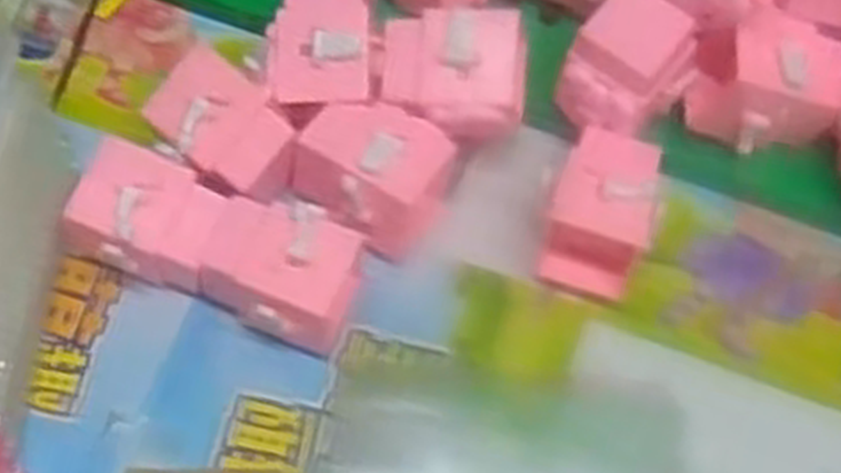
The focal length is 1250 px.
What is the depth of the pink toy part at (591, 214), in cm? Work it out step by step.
Edge pixels: (622, 134), (580, 296)
Physical span ≈ 5.6 cm
Span in the image = √((622 - 580)² + (296 - 134)²) = 167 px
Depth = focal length × physical span / span in the image = 1250 × 5.6 / 167 = 41.9 cm
